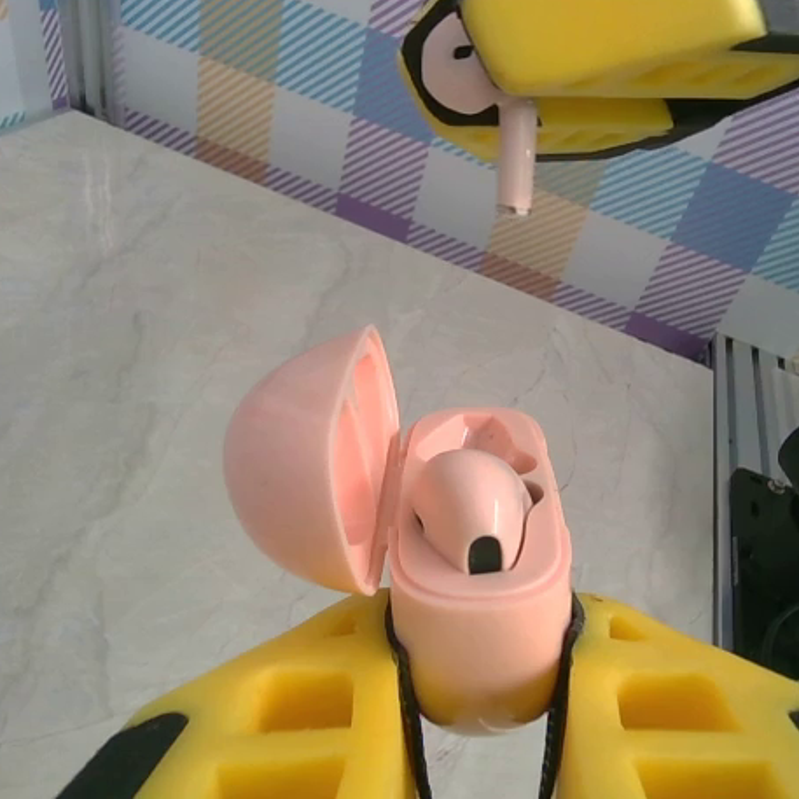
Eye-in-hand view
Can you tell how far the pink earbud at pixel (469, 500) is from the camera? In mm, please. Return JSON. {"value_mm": 69}
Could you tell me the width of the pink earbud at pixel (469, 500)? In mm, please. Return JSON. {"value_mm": 12}
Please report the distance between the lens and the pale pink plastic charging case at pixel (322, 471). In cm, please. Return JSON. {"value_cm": 7.5}
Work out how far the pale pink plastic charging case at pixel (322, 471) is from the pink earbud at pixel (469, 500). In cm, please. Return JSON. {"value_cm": 1.7}
